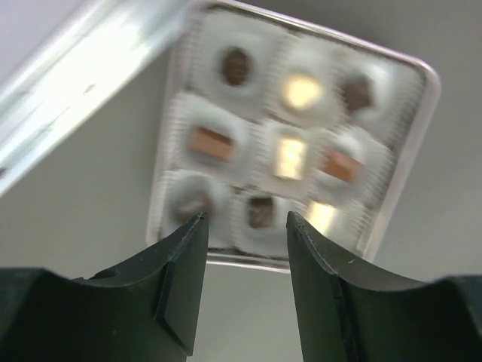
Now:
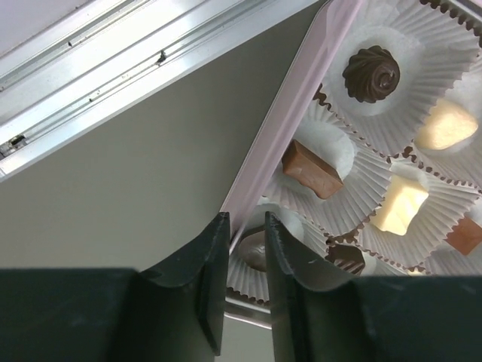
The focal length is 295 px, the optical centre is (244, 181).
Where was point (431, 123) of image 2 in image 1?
[287, 90]
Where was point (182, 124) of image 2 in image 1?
[114, 131]
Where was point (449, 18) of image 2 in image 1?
[260, 21]
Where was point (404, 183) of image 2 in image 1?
[283, 138]
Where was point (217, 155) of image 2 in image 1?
[146, 149]
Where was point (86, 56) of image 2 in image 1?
[35, 98]
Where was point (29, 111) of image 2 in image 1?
[0, 147]
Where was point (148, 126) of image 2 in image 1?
[90, 138]
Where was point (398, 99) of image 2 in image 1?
[258, 79]
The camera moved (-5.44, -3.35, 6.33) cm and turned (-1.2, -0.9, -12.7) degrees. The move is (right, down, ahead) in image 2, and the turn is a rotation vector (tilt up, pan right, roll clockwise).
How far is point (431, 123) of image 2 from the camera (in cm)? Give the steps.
Same point in image 1: (287, 90)
Lens distortion: small
With the camera's turn undone = (287, 90) rotated by (1.2, 0.9, 12.7) degrees = (312, 95)
Shift in x = 312 - 431 = -119 px
Pixels from centre = 312 - 244 = 68 px
Depth = (focal length * move right - pixels from centre * move ahead) / shift = (295 * (-5.44) - 68 * 6.33) / (-119) = (-1604.8 - 430.44) / (-119) = -2035.24 / (-119) = 17.1 cm
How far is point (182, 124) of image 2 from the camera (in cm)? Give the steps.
Same point in image 1: (114, 131)
Lens distortion: small
With the camera's turn undone = (114, 131) rotated by (1.2, 0.9, 12.7) degrees = (134, 98)
Shift in x = 134 - 182 = -48 px
Pixels from centre = 134 - 244 = -110 px
Depth = (focal length * move right - pixels from centre * move ahead) / shift = (295 * (-5.44) - (-110) * 6.33) / (-48) = (-1604.8 - (-696.3)) / (-48) = -908.5 / (-48) = 18.9 cm
